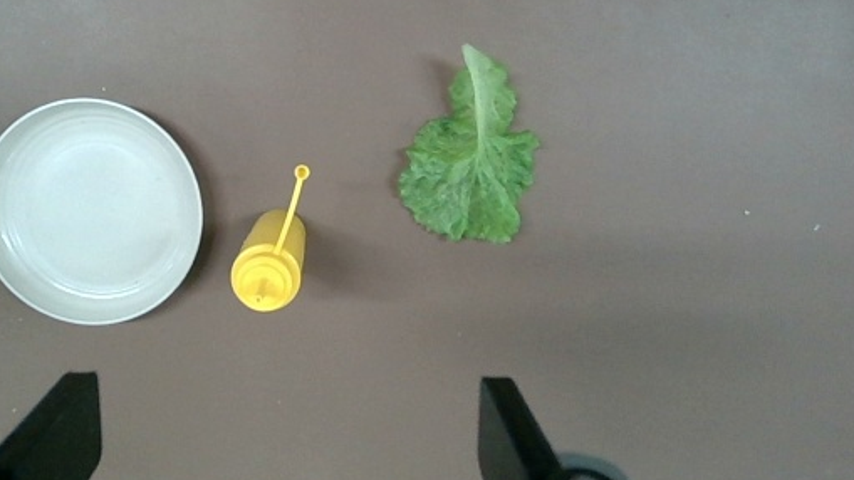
If things can only be pushed leftward in the camera's view, which of the yellow squeeze bottle at <264, 277> or the lettuce leaf should be pushed to widen the gap between them?
Answer: the yellow squeeze bottle
From the camera's view, is the claim 'the yellow squeeze bottle at <264, 277> is not right of the lettuce leaf' mistaken?
Answer: no
Treating the image as a 2D array with row 0 at the bottom, is the lettuce leaf in a higher-numbered row than the yellow squeeze bottle at <264, 277>?
Answer: yes
